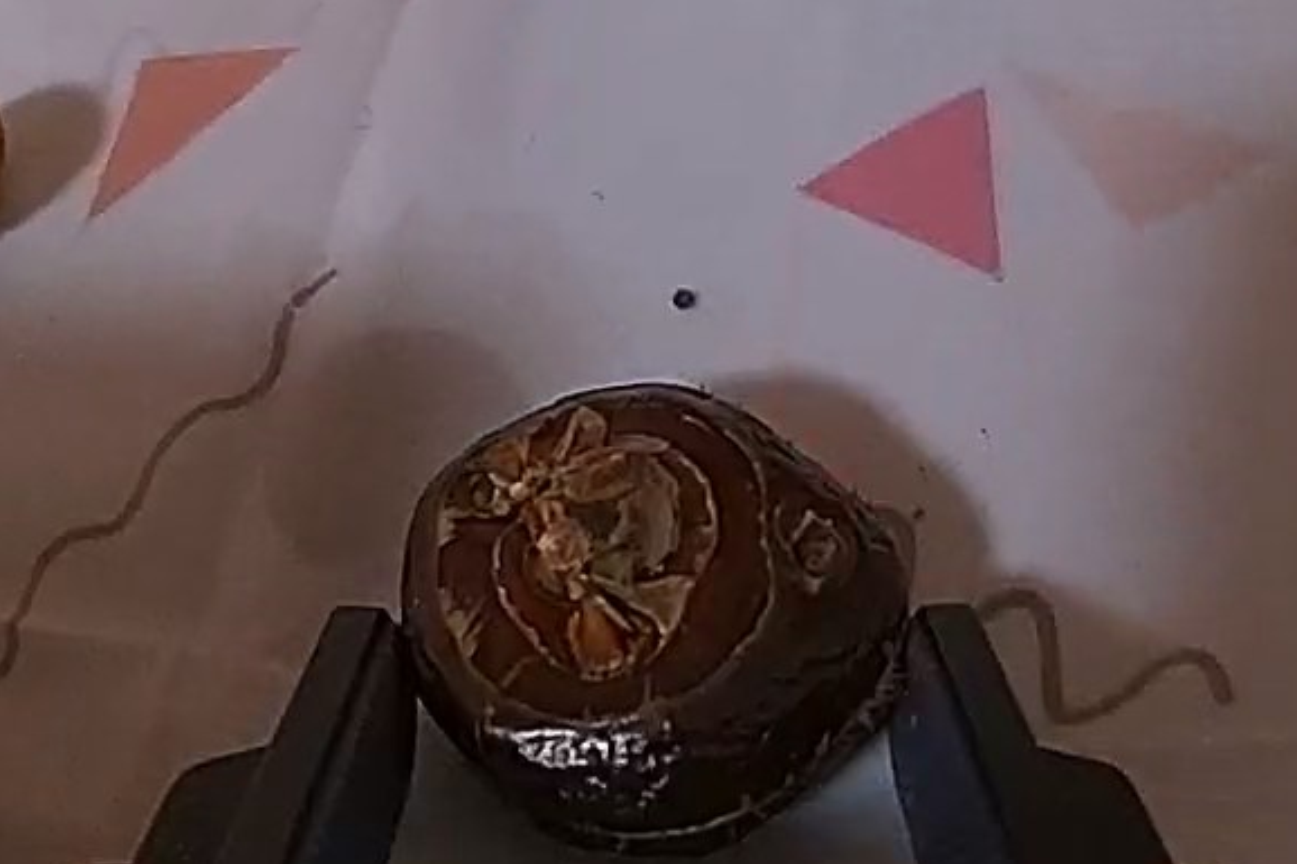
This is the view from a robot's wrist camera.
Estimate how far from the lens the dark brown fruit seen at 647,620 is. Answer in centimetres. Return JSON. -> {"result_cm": 10.7}
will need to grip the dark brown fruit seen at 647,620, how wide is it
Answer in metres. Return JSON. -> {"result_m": 0.039}
